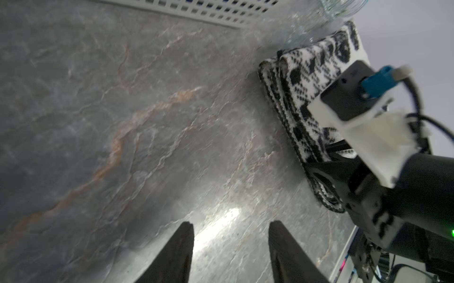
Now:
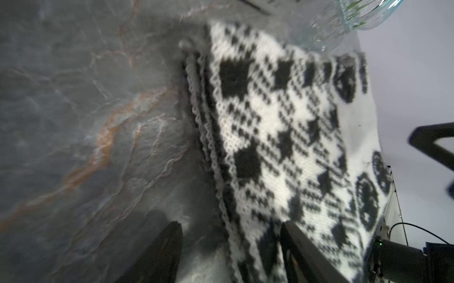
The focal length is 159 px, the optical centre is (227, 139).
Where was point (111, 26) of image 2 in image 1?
[111, 70]
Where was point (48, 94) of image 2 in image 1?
[77, 124]
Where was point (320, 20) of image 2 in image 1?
[297, 18]
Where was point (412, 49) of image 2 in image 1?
[399, 28]
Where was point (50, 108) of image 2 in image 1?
[79, 132]
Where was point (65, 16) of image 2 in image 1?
[81, 71]
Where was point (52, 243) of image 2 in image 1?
[89, 216]
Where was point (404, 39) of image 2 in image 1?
[390, 19]
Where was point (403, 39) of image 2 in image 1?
[388, 19]
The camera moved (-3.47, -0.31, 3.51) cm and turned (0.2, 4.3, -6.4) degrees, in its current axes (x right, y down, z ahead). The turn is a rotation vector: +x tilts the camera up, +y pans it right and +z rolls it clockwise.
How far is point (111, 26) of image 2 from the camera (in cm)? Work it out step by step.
Same point in image 1: (111, 70)
Lens distortion: small, but non-square pixels can throw off triangulation
Depth ≈ 9.5 cm
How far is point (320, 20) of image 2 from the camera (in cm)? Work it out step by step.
Same point in image 1: (297, 18)
Lens distortion: small, but non-square pixels can throw off triangulation
Depth ≈ 30.2 cm
